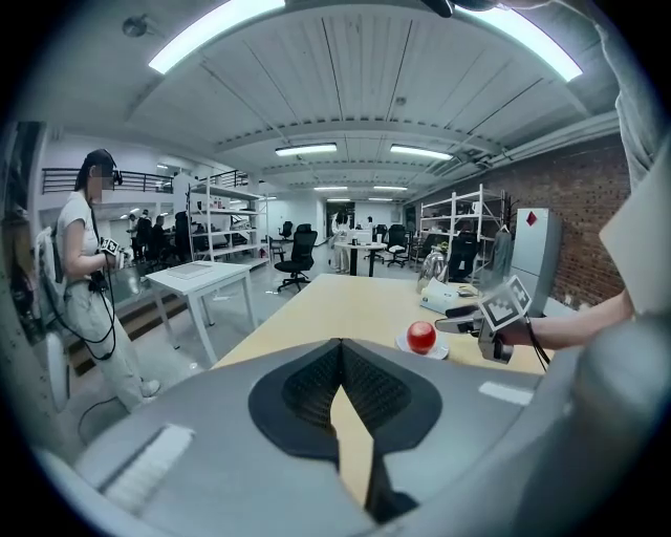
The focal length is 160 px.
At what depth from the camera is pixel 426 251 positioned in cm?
373.0

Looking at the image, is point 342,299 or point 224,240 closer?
point 342,299

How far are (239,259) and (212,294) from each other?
1709 mm

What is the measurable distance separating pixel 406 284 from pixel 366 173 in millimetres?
4680

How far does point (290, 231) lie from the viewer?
17.244ft

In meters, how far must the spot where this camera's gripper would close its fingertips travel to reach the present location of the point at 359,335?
0.38

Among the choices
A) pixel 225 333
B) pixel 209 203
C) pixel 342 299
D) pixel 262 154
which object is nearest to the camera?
pixel 342 299

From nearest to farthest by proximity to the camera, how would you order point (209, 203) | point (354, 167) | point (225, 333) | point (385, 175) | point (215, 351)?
point (215, 351)
point (225, 333)
point (209, 203)
point (354, 167)
point (385, 175)

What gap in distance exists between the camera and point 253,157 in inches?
124.14

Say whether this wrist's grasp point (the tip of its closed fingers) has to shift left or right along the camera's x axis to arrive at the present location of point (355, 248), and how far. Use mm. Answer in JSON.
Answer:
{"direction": "right", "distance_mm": 276}

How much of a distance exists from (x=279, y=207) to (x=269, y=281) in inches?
132.48

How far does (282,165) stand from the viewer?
12.606 ft

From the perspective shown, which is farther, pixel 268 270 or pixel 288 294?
pixel 268 270

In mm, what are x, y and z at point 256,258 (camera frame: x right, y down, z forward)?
(-2221, -175, 4025)

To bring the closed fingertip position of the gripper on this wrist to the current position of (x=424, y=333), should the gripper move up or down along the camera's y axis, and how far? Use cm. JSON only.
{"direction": "down", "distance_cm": 11.1}

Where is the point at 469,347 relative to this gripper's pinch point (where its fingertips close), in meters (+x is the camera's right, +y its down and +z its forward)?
(0.374, 0.188, 0.240)

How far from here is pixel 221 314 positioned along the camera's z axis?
5.621ft

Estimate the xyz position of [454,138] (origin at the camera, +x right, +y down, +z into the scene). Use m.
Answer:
(1.925, -2.085, 1.828)

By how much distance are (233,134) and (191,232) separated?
196.1 cm

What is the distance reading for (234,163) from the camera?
2.94 meters

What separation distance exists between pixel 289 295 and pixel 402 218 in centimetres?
438.0

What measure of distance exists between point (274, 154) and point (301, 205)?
2.04m

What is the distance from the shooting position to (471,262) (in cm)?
222.5

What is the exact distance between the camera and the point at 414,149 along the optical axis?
2167 millimetres

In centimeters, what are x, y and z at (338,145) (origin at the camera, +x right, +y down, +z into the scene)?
(0.6, -253.2, 287.1)

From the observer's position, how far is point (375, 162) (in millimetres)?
3663

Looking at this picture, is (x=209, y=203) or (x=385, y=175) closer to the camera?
(x=209, y=203)
